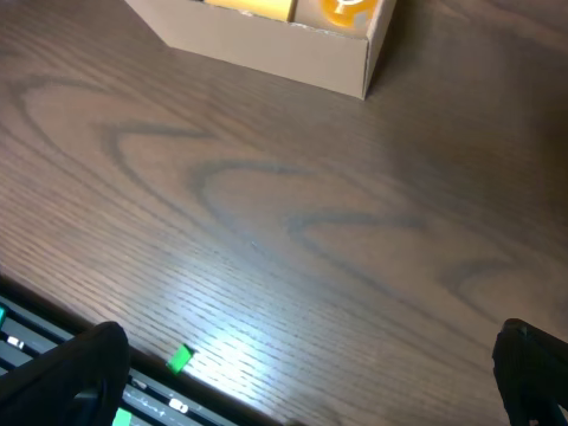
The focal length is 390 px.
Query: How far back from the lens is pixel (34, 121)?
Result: 381 mm.
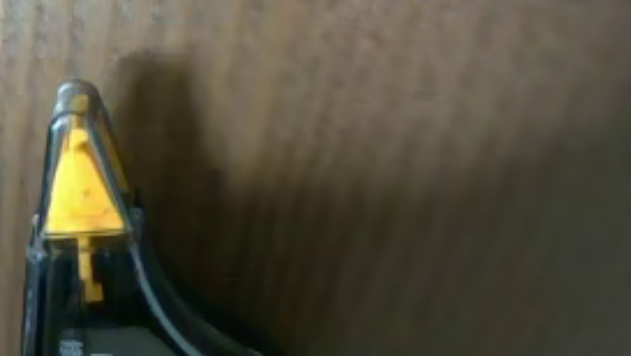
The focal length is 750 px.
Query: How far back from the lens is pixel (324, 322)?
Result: 104 mm.
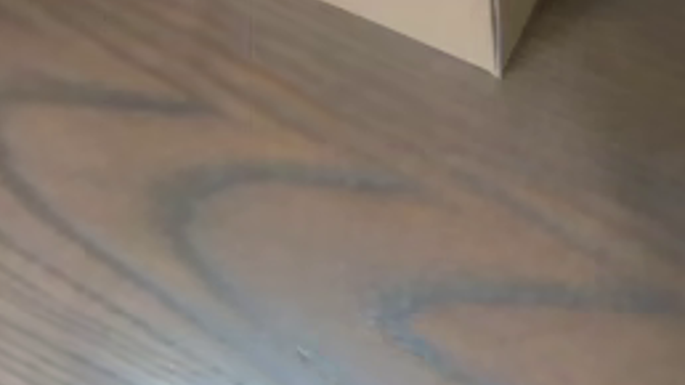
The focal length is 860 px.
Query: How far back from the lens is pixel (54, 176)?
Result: 364 mm.
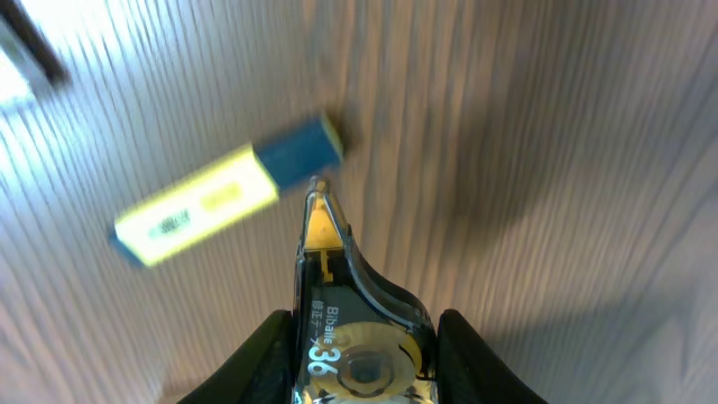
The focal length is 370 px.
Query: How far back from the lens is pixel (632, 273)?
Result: 243 mm.
